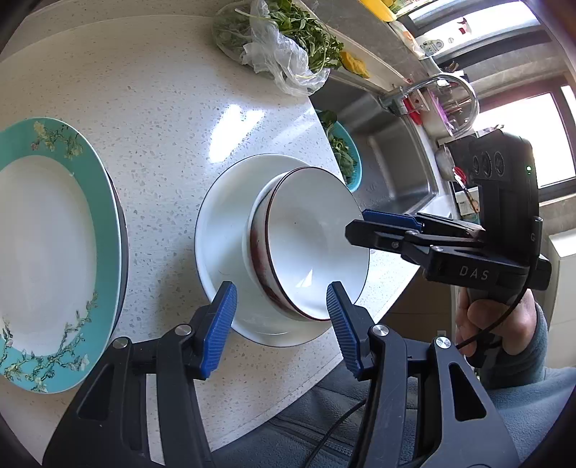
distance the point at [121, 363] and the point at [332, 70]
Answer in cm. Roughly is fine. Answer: They're about 68 centimetres apart.
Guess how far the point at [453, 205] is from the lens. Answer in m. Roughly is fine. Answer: The camera is 0.96 metres from the point at [453, 205].
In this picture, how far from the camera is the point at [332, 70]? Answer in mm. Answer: It's 480 millimetres away.
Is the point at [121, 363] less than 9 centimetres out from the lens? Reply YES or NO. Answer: YES
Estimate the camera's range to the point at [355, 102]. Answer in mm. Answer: Somewhere near 692 millimetres.
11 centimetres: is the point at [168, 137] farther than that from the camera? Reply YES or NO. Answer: YES
